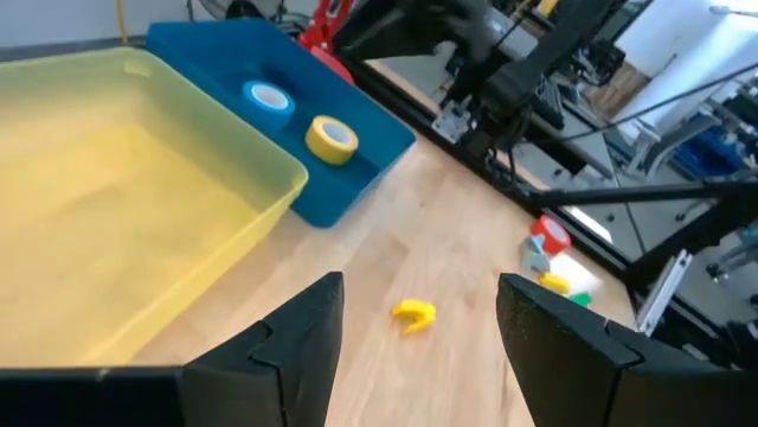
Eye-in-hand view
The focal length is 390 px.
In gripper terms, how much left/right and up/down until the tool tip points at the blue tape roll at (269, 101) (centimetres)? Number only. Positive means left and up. (14.0, 3.1)
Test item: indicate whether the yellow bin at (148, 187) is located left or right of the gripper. left
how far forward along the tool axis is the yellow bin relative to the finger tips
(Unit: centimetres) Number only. 20.6
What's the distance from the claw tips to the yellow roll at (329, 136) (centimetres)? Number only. 37.2
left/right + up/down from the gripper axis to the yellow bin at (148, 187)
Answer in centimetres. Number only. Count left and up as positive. (20.3, -2.9)
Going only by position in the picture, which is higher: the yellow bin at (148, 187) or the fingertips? the yellow bin at (148, 187)
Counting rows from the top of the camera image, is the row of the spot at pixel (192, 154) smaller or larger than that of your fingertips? smaller
